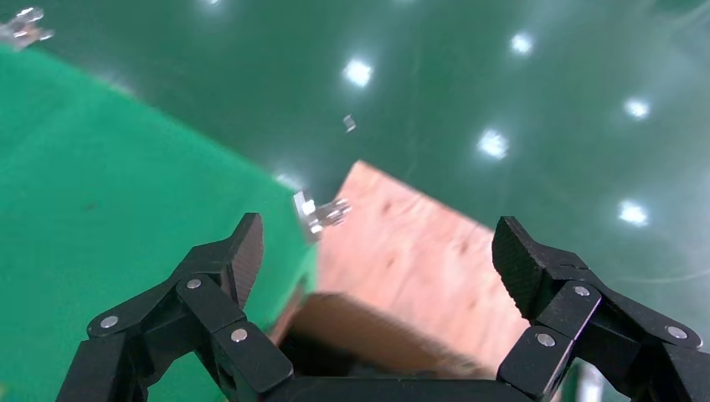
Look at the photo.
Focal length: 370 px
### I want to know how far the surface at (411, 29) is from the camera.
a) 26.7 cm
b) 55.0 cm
b) 55.0 cm

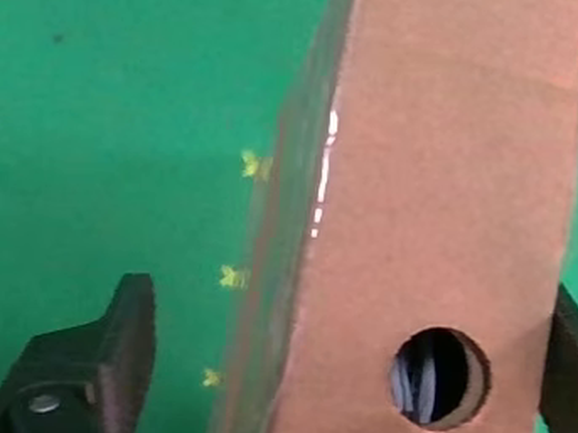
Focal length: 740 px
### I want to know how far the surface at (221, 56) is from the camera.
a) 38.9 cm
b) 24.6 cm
a) 38.9 cm

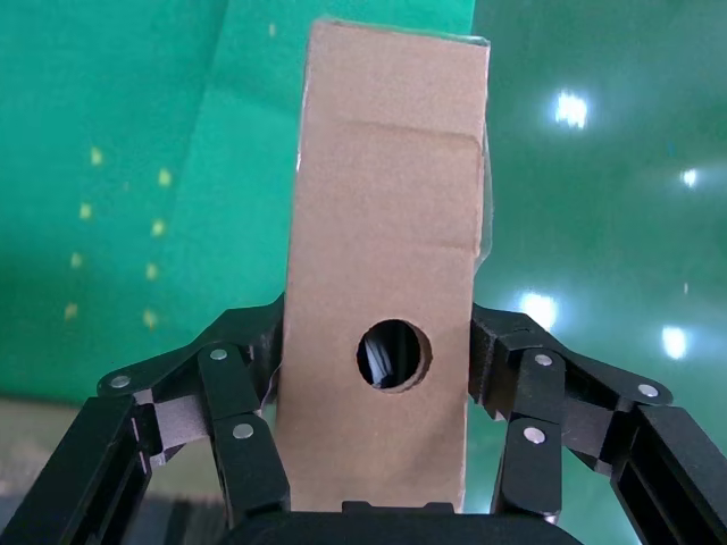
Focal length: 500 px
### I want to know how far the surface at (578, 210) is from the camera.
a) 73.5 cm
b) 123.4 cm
a) 73.5 cm

